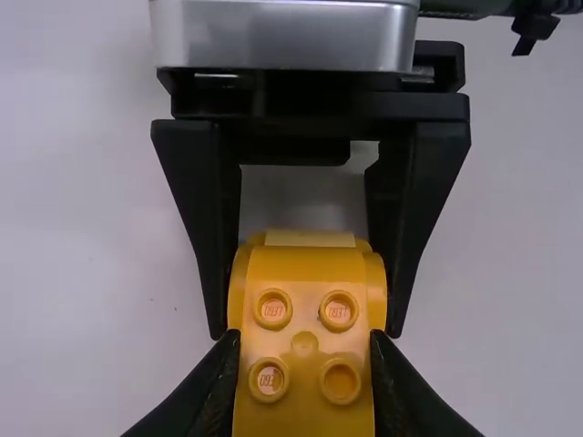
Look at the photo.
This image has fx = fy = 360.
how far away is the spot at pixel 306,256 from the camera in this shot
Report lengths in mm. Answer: 102 millimetres.
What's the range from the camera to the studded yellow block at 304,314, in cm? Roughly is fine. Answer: 9 centimetres.
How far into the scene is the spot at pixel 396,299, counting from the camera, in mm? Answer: 126 millimetres.
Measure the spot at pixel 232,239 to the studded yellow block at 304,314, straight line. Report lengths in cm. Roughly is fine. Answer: 5 centimetres.
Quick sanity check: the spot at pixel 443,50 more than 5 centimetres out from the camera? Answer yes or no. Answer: Yes.
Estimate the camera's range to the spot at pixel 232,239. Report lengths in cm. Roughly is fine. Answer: 13 centimetres.
